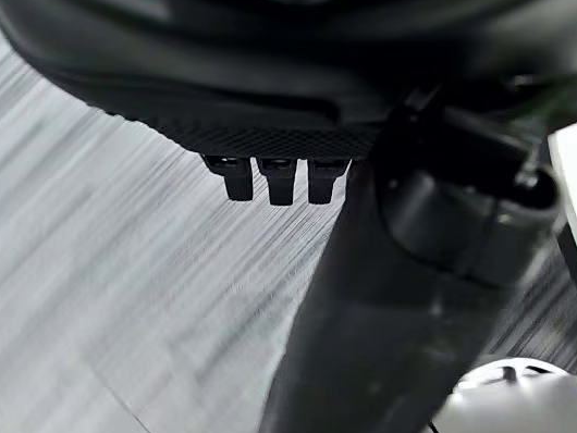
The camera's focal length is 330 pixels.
distance camera point column 80, row 151
Reply in plain English. Along the camera's viewing axis, point column 80, row 151 is 763 millimeters out.
For my depth test, please say which of point column 213, row 182 and point column 332, row 248 is the farther object. Reply in plain English. In this photo, of point column 213, row 182 and point column 332, row 248, the more distant one is point column 213, row 182.
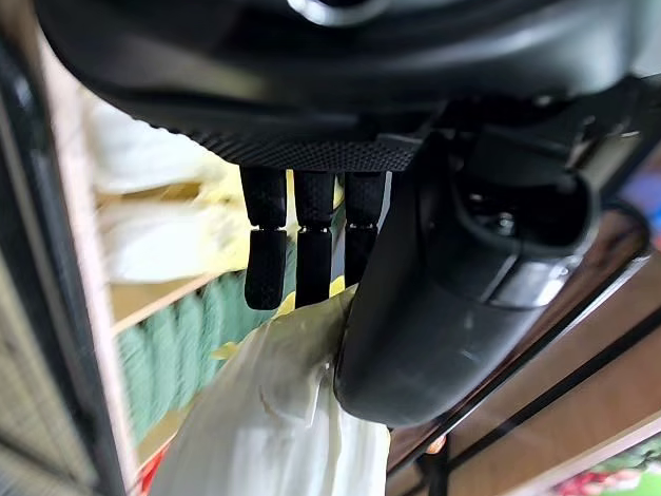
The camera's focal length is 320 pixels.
distance camera point column 587, row 17
Reply in plain English. Along the camera's viewing axis, point column 587, row 17 is 36 millimeters out.
For my depth test, please say which of point column 57, row 113 and point column 263, row 158 is the farther object. Reply in plain English. In this photo, of point column 57, row 113 and point column 263, row 158, the more distant one is point column 57, row 113.
